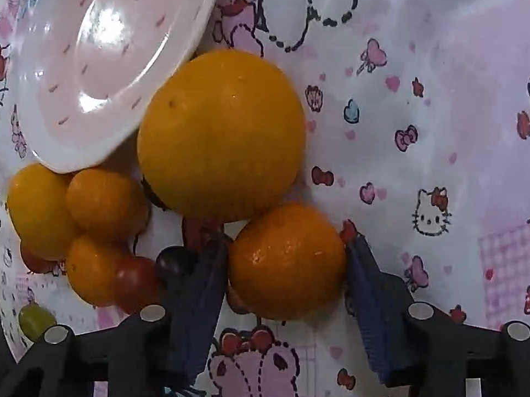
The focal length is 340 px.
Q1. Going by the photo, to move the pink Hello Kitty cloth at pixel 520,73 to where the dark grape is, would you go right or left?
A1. left

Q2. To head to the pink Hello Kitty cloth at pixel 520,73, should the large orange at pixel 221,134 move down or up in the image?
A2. up

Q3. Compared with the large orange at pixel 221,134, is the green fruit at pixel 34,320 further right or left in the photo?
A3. left

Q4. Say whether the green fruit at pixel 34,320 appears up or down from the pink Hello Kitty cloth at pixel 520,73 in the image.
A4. down

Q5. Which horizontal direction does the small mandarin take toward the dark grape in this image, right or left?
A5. left

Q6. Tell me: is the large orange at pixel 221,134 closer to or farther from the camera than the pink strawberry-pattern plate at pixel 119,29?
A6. closer

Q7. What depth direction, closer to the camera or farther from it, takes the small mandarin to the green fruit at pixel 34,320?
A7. farther

